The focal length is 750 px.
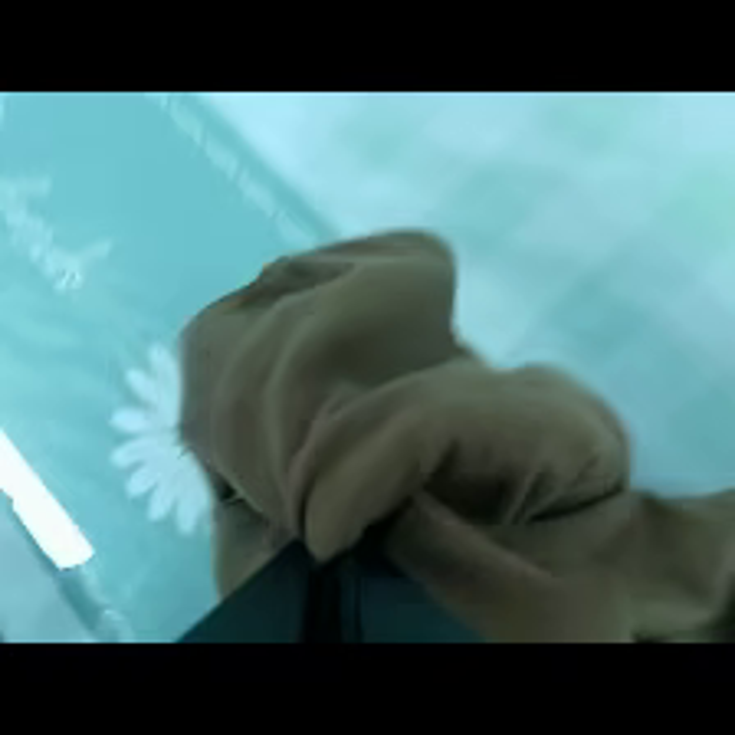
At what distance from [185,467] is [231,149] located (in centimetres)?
19.9

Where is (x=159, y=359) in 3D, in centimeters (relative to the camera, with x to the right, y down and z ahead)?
(-9.7, -3.0, 45.7)

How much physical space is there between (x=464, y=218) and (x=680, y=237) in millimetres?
107

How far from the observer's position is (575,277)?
383 millimetres

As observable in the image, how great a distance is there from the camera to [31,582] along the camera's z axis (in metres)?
0.466

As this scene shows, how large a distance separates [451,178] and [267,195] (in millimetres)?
110

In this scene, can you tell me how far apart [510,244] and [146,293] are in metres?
0.220

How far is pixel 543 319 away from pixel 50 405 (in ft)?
0.989

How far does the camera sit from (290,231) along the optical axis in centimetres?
44.0

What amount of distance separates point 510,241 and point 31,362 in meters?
0.306

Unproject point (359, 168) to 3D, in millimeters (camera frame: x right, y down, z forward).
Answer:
(23, -137, 431)

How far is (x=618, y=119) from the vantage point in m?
0.386

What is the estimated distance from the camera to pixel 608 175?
384mm

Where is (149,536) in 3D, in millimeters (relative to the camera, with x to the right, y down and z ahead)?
(-99, 75, 439)

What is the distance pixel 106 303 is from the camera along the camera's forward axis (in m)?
0.475

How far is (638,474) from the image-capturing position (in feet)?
1.185

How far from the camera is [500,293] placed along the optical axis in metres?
0.394

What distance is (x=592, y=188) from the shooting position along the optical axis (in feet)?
1.266
